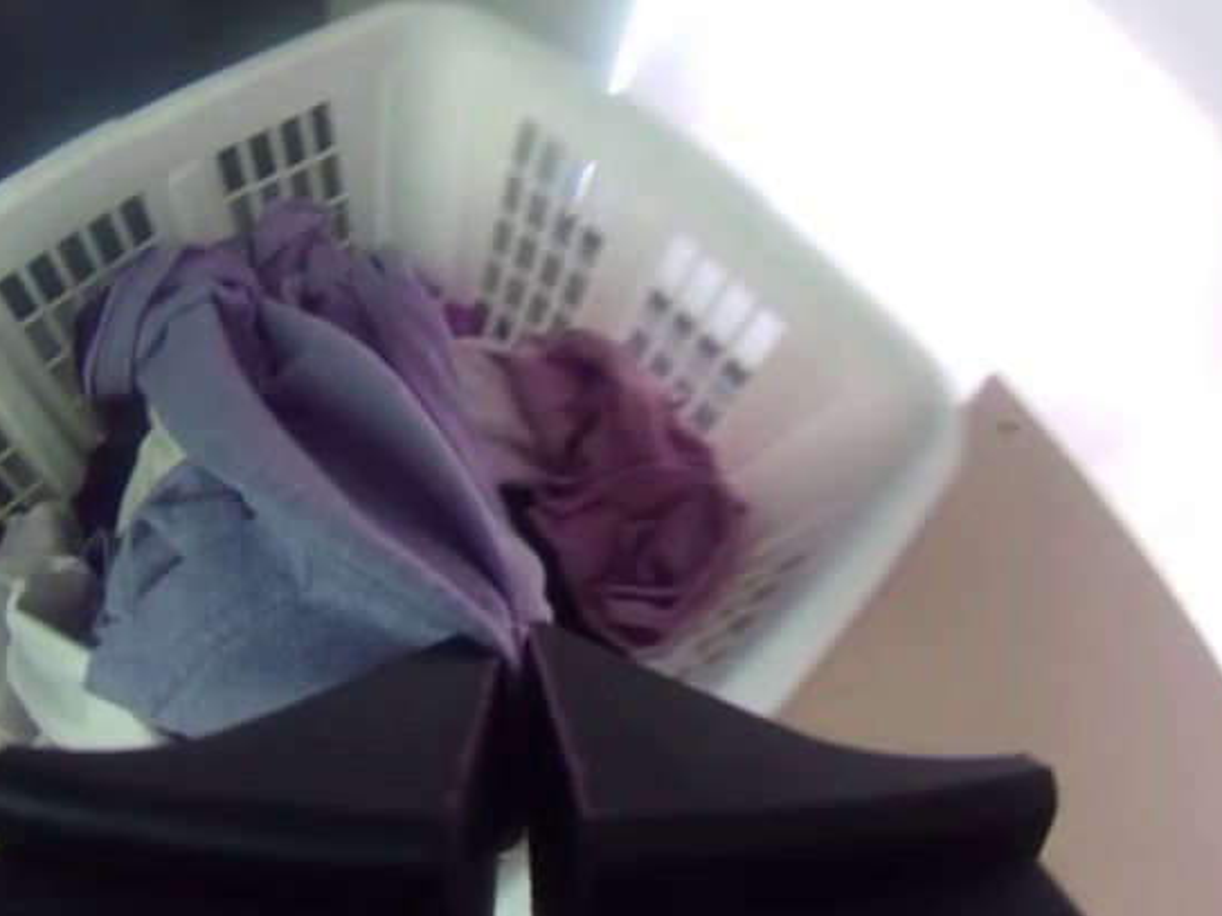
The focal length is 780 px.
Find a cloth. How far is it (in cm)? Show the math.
Position in the image: (635, 512)
Opposite edges: (526, 518), (683, 424)
Size in pixels = √((683 - 526)² + (518 - 424)²) = 183 px
Actual size ≈ 10.6 cm
Depth = focal length × actual size / size in pixels = 780 × 10.6 / 183 = 45.2 cm
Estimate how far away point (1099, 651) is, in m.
0.292
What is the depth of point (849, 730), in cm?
26.3
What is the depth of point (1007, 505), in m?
0.321
